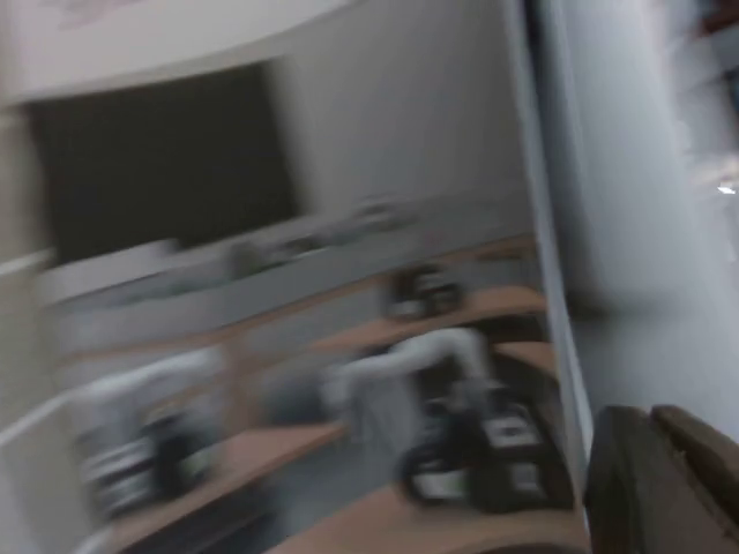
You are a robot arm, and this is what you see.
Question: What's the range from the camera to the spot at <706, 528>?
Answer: 76 mm

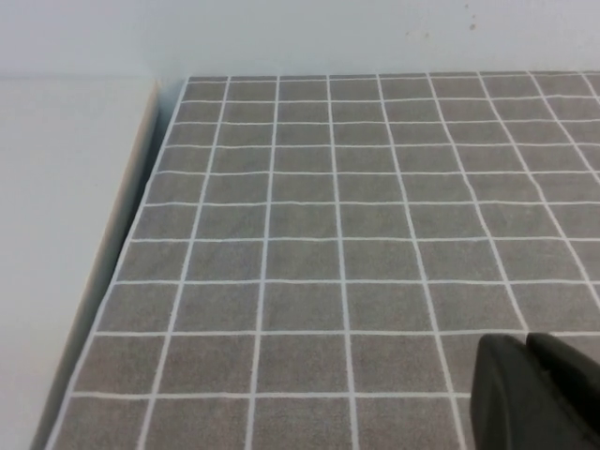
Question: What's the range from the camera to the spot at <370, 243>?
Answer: 379 mm

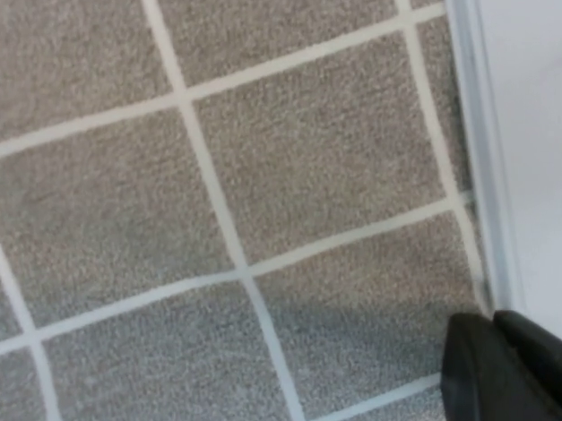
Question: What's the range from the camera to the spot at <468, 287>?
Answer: 133 mm

